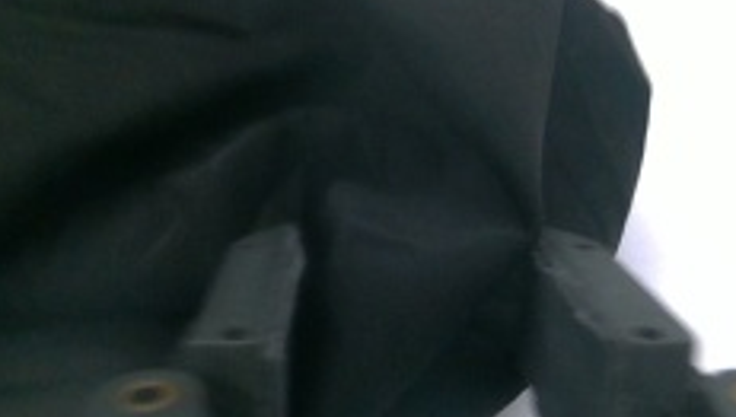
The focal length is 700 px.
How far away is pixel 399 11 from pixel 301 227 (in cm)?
4.9

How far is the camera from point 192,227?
11.7cm

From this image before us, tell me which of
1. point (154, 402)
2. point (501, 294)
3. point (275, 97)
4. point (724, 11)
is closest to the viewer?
point (154, 402)

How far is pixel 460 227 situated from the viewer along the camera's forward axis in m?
0.113

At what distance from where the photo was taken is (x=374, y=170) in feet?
0.411

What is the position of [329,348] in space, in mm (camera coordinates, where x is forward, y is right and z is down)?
(98, -6, 20)

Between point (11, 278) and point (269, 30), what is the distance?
0.219 ft

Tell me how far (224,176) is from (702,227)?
118mm

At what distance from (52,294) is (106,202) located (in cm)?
1.9

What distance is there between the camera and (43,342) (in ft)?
0.385

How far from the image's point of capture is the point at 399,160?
12.6cm

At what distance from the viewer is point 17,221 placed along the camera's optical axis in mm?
117

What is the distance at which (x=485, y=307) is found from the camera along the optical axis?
0.356 ft

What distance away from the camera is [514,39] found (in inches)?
5.17

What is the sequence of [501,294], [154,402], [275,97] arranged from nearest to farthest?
[154,402] < [501,294] < [275,97]

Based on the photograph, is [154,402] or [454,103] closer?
[154,402]

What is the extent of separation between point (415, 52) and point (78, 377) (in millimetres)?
83

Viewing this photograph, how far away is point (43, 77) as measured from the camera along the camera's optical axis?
12.3cm

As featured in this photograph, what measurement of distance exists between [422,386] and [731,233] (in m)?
0.102

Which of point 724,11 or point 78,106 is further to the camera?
point 724,11

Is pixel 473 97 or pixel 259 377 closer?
pixel 259 377

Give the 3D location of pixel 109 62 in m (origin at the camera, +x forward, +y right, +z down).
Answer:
(0.127, -0.048, -0.027)

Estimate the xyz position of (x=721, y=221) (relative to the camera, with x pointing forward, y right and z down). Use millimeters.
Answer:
(172, 87, 3)
